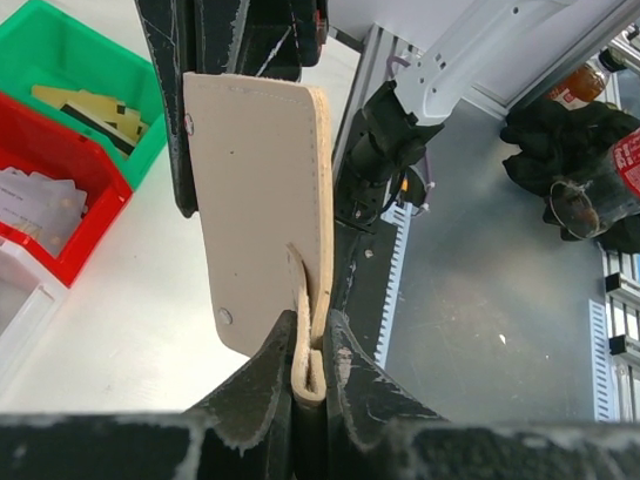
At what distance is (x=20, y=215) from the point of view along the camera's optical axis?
480mm

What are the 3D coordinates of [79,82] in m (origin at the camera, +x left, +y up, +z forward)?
(0.273, 0.178, 0.578)

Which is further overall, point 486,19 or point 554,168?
point 554,168

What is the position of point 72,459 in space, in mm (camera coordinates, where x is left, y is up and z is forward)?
(16, -14, 33)

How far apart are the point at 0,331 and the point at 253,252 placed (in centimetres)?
38.7

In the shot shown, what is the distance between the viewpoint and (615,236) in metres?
0.858

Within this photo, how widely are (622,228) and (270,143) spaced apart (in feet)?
2.901

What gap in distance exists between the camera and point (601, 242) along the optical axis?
0.871 m

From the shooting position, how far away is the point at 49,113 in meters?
0.473

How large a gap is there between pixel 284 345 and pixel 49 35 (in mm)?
557

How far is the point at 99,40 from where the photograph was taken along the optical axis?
1.748 feet

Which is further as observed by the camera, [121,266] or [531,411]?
[531,411]

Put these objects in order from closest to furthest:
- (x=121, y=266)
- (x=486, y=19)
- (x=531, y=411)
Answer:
1. (x=486, y=19)
2. (x=121, y=266)
3. (x=531, y=411)

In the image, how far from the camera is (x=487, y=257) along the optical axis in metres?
0.745

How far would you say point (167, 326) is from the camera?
0.508 m

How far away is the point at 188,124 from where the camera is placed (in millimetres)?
171

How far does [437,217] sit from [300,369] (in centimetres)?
66.4

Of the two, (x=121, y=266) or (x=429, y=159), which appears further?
(x=429, y=159)

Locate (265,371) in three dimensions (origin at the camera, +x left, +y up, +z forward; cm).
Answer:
(1.0, -2.5, 9.5)

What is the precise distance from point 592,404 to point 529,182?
0.353 metres

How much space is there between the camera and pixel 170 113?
0.177 meters

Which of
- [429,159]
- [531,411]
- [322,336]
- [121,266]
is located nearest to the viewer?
[322,336]

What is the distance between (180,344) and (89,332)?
8.5 cm
